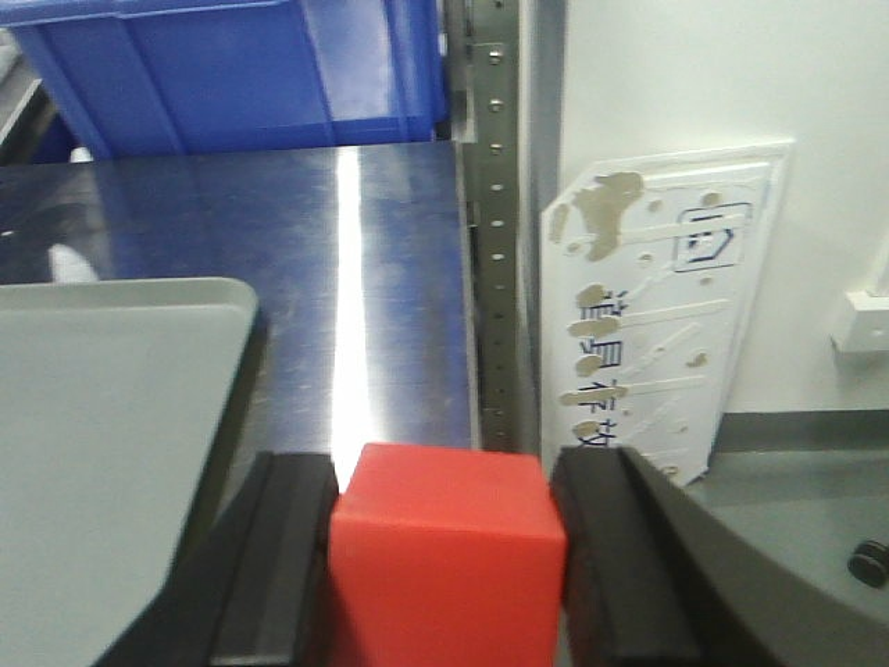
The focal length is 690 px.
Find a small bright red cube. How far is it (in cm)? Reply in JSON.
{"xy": [446, 555], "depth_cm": 9.6}
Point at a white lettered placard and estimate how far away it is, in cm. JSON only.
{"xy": [666, 307], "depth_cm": 96.0}
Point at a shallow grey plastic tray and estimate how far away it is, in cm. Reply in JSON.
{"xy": [111, 417], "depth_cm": 36.8}
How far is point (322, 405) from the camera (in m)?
0.372
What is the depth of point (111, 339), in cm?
41.4
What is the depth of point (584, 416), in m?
1.071
